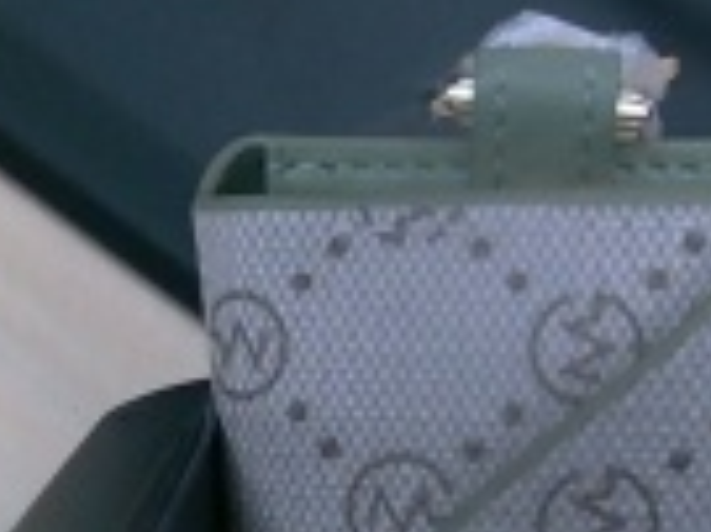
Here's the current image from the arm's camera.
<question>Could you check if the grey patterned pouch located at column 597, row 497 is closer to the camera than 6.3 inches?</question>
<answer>Yes</answer>
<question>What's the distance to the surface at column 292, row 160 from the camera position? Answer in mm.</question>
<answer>88 millimetres.</answer>
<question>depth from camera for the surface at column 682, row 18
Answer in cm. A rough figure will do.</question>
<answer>20 centimetres or so.</answer>
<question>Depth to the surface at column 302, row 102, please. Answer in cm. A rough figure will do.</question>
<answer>It's roughly 22 centimetres from the lens.</answer>
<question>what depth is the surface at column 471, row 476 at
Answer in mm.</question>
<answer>The surface at column 471, row 476 sits about 73 millimetres away.</answer>
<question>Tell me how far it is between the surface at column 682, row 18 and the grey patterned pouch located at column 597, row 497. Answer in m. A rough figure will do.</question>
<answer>Approximately 0.15 metres.</answer>
